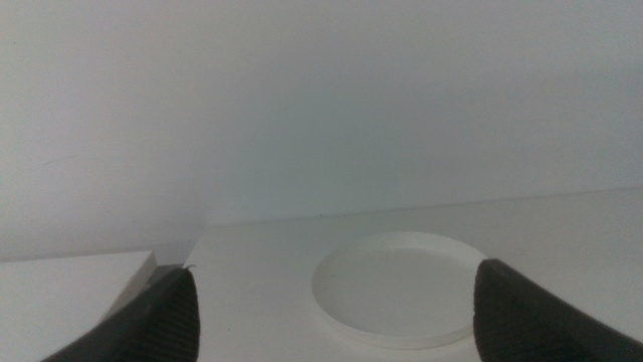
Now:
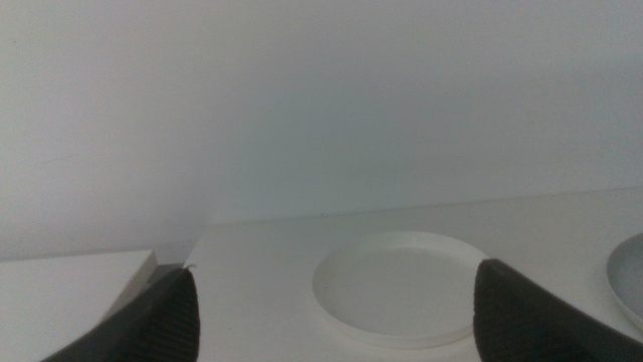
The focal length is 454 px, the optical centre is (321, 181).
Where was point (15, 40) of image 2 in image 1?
[15, 41]
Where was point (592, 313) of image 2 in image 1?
[592, 313]
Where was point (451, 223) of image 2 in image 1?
[451, 224]
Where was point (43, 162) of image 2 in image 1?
[43, 163]
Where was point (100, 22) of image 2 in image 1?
[100, 23]
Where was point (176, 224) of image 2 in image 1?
[176, 225]
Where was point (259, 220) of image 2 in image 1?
[259, 221]
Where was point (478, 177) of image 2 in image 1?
[478, 177]
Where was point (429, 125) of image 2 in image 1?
[429, 125]
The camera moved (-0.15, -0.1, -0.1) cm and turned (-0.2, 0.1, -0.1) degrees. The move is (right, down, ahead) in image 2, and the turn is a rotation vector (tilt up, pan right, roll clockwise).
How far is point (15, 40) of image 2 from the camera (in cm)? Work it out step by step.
Match in image 1: (15, 41)
Lens distortion: small
Without the rotation = (15, 41) rotated by (0.2, -0.1, 0.1) degrees = (14, 39)
Disparity in x = 14 - 15 = -1 px, too small to triangulate
Depth: about 56.8 cm
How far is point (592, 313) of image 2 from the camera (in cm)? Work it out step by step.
Match in image 1: (592, 313)
Lens distortion: small
Without the rotation = (592, 313) rotated by (0.2, -0.1, 0.1) degrees = (590, 312)
Disparity in x = 590 - 592 = -2 px, too small to triangulate
Depth: about 40.7 cm
